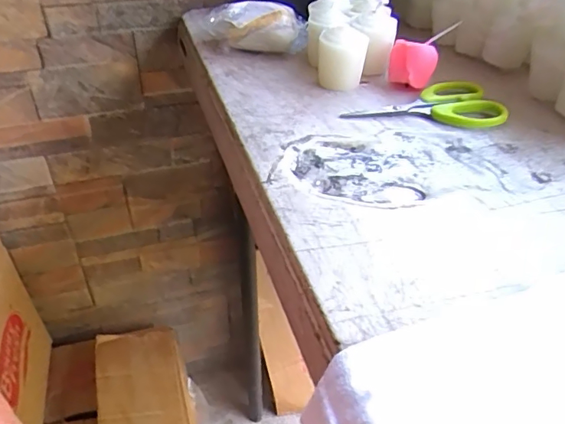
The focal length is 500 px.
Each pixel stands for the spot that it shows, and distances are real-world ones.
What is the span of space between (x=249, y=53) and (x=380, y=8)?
0.127 meters

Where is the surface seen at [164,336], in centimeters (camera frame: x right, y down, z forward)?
(-20.9, 21.9, 87.4)

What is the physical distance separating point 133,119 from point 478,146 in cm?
48.0

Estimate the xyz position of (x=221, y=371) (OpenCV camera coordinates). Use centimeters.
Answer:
(-12.9, 33.7, 105.0)

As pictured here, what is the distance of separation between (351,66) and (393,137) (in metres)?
0.075

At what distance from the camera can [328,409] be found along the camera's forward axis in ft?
0.659

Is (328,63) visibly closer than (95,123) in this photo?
Yes

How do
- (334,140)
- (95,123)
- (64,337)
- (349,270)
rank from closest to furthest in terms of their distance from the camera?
(349,270) < (334,140) < (95,123) < (64,337)

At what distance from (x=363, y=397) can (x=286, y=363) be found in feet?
2.512

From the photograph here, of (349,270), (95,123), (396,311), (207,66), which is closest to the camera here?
(396,311)

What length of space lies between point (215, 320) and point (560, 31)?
778mm

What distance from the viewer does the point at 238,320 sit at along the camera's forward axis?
37.30 inches

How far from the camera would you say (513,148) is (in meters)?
0.343

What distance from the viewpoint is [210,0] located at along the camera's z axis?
2.023ft

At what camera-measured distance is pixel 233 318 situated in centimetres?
95.7

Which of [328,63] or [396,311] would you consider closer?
[396,311]

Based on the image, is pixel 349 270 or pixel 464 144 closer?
pixel 349 270

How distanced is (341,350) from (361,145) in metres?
0.170

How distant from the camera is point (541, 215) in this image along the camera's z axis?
27.9 centimetres

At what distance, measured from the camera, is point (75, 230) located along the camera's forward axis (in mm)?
753

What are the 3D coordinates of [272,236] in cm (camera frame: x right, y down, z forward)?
(-0.6, 1.4, 28.2)

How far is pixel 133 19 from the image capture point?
0.606 meters

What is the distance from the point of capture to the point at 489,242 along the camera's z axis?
25.7 centimetres
